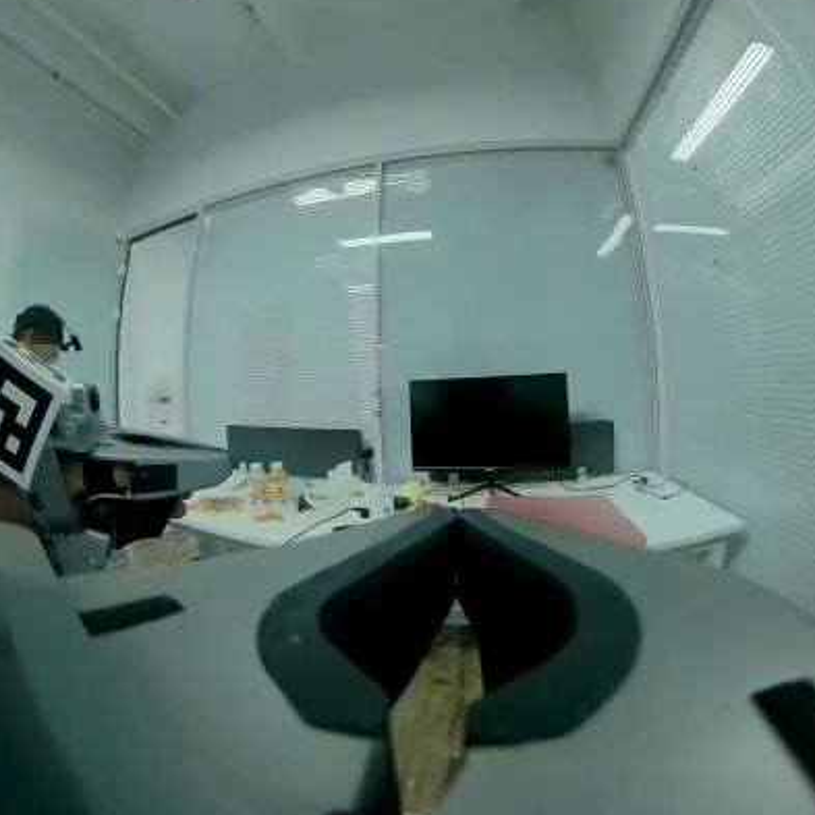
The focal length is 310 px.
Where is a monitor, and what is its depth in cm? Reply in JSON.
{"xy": [488, 422], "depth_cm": 117.5}
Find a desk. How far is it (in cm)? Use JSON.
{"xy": [681, 517], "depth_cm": 79.5}
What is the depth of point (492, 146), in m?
1.37
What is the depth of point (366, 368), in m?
1.43
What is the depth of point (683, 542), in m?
0.67
